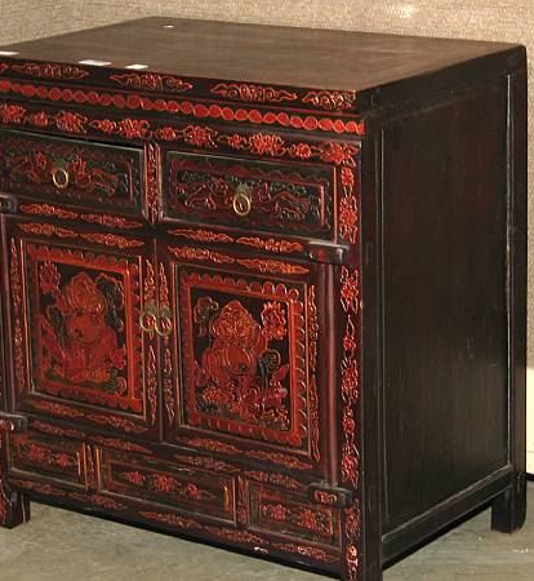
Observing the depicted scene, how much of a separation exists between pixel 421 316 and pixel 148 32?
969 mm

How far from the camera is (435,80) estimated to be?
3.74m

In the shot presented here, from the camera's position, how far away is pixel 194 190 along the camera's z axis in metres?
3.80

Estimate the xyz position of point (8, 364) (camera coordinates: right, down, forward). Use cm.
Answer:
(-49, 14, 426)

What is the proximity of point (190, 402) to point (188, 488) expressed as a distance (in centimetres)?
17

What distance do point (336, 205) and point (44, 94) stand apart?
0.69 meters

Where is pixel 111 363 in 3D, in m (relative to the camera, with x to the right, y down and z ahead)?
(-0.28, 0.13, 4.08)

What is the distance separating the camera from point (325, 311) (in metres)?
3.66

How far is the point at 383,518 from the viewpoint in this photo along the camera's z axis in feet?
12.5

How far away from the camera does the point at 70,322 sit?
162 inches

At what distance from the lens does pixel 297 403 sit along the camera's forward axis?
3.77 m

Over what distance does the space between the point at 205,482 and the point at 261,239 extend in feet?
1.66

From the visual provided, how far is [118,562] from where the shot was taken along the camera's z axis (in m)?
4.17

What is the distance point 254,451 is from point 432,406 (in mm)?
323

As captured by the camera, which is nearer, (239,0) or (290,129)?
(290,129)

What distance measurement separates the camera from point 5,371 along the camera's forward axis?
14.0ft

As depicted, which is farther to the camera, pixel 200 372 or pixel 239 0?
pixel 239 0

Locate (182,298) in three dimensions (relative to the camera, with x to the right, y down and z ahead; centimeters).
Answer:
(-14, 1, 389)

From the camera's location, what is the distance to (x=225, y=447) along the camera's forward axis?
12.9ft

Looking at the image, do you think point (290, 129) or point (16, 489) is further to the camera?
point (16, 489)

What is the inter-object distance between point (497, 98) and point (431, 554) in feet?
2.77
